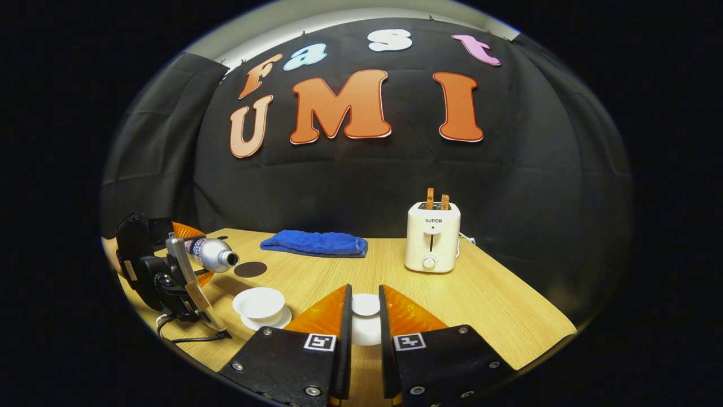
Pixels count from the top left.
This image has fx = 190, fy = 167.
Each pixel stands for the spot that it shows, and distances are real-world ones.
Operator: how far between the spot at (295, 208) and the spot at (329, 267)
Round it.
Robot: 13 inches
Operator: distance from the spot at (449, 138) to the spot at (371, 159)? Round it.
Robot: 10 inches
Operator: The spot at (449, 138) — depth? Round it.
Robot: 18 inches
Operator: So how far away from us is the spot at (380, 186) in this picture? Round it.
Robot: 23 inches
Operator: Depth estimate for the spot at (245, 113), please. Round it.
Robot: 24 inches
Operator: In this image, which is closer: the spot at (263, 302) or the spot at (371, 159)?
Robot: the spot at (263, 302)
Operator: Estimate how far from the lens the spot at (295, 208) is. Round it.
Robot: 26 inches
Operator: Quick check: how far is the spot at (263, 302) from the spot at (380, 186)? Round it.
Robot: 19 inches
